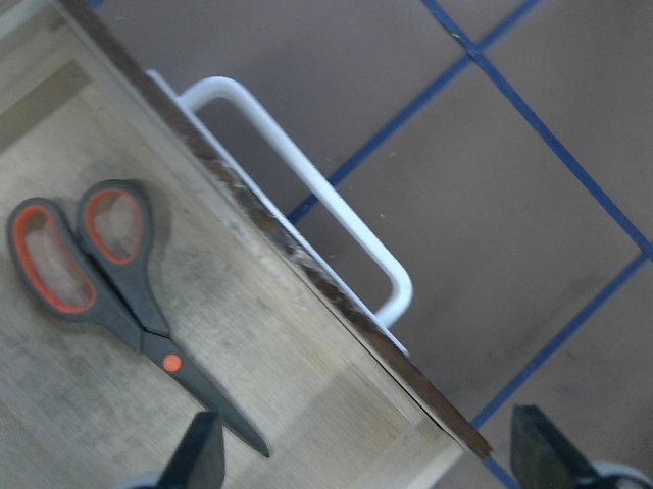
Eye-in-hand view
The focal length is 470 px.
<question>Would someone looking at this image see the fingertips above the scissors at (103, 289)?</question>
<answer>no</answer>
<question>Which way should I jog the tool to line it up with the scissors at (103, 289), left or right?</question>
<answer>left</answer>
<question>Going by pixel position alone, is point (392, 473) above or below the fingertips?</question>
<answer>below</answer>
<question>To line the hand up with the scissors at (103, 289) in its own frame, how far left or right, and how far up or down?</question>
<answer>13.7 centimeters to the left / 2.3 centimeters up</answer>
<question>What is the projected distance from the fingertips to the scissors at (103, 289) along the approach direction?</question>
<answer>10.3 centimeters</answer>
